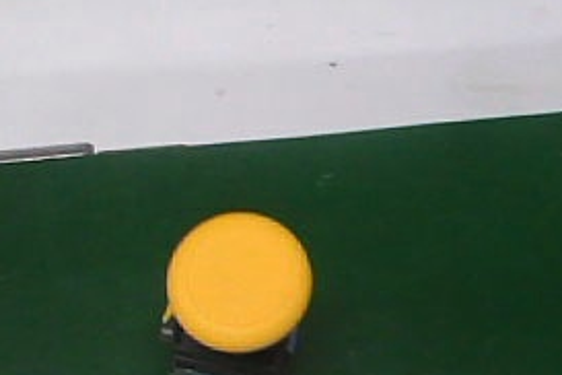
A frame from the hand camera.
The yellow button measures four centimetres across.
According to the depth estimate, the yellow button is twenty-eight centimetres from the camera.
